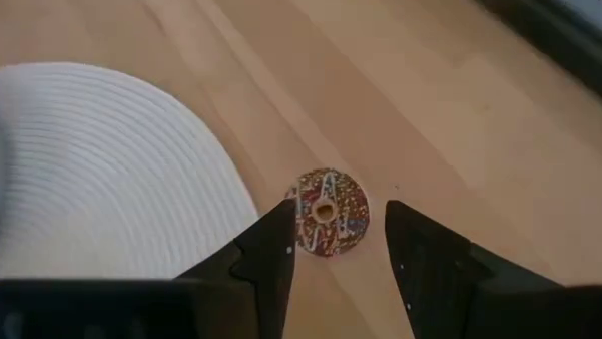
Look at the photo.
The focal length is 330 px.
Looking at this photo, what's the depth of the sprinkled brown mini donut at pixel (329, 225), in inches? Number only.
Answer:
6.8
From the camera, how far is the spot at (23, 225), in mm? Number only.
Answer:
201
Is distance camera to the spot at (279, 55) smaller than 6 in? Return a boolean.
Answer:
False
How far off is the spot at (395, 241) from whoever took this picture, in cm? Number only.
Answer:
9.8
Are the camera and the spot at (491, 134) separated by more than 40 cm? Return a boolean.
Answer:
False
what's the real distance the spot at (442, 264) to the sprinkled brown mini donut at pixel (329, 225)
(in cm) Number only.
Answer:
10.5
